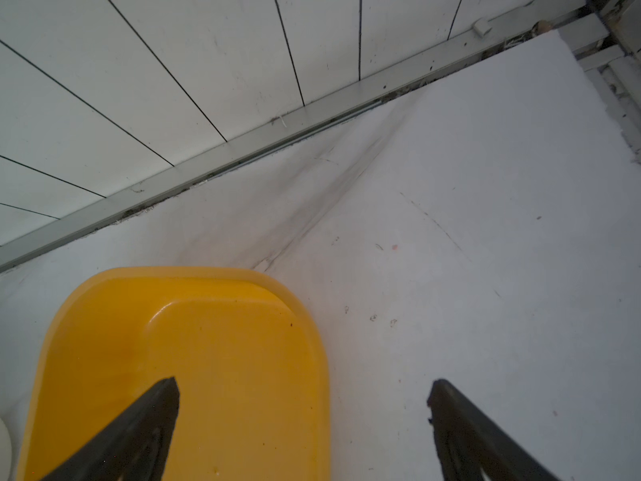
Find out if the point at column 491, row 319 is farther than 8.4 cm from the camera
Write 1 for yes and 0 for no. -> 1
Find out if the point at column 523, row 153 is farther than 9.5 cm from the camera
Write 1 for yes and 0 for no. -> 1
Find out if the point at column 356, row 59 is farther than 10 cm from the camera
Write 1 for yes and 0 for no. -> 1
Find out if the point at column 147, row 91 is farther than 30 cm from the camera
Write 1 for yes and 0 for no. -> 0
